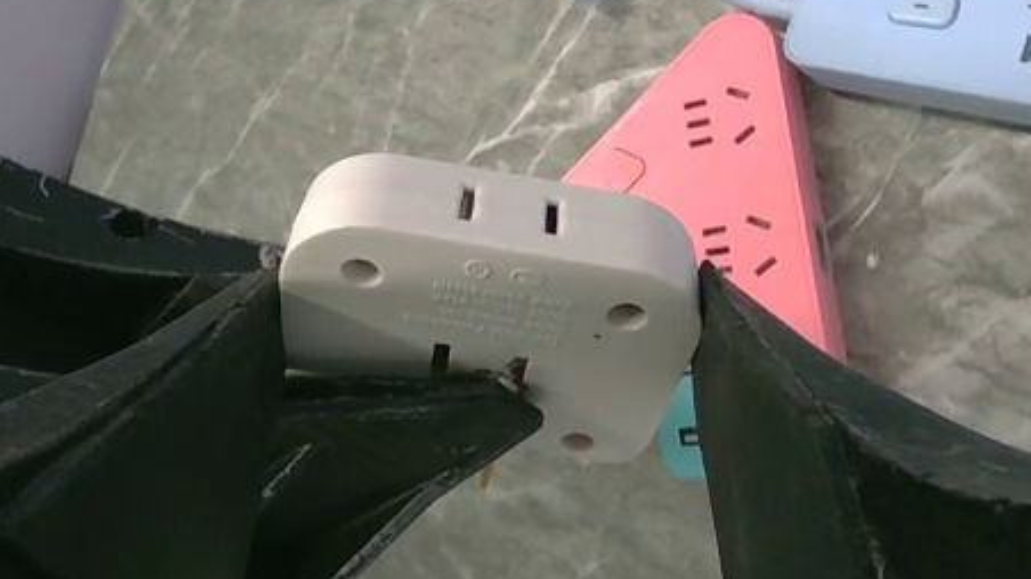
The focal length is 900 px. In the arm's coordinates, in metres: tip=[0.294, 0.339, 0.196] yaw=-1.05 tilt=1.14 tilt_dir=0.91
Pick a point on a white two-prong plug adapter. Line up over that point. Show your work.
White two-prong plug adapter: at (427, 267)
Spot straight below the gripper: (486, 293)
Offset right in the picture ≈ 0.007 m (measured parallel to the ground, though from here the point appears left of the landing spot)
Offset up in the picture ≈ 0.004 m
Picture right, in the arm's axes = (cos(yaw), sin(yaw)) = (cos(-1.05), sin(-1.05)) = (0.498, -0.867)
Picture up, in the arm's axes = (-sin(yaw), cos(yaw)) = (0.867, 0.498)
Move = offset right × picture right + offset up × picture up = 0.007 × (0.498, -0.867) + 0.004 × (0.867, 0.498) = (0.007, -0.004) m
Goal = tip + move = (0.294, 0.339) + (0.007, -0.004) = (0.301, 0.335) m
Length of the move = √(0.007² + (-0.004)²) = 0.008 m
Already lined up (within 0.02 m)? 0.008 < 0.02, so yes
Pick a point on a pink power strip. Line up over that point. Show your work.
Pink power strip: at (712, 142)
Spot straight below the gripper: (486, 293)
Offset right in the picture ≈ -0.034 m (measured parallel to the ground, though from here the point appears right of the landing spot)
Offset up in the picture ≈ 0.047 m
Picture right, in the arm's axes = (cos(yaw), sin(yaw)) = (cos(-1.05), sin(-1.05)) = (0.498, -0.867)
Picture up, in the arm's axes = (-sin(yaw), cos(yaw)) = (0.867, 0.498)
Move = offset right × picture right + offset up × picture up = -0.034 × (0.498, -0.867) + 0.047 × (0.867, 0.498) = (0.024, 0.053) m
Goal = tip + move = (0.294, 0.339) + (0.024, 0.053) = (0.318, 0.392) m
Length of the move = √(0.024² + 0.053²) = 0.058 m
Already lined up (within 0.02 m)? 0.058 ≥ 0.02, so no
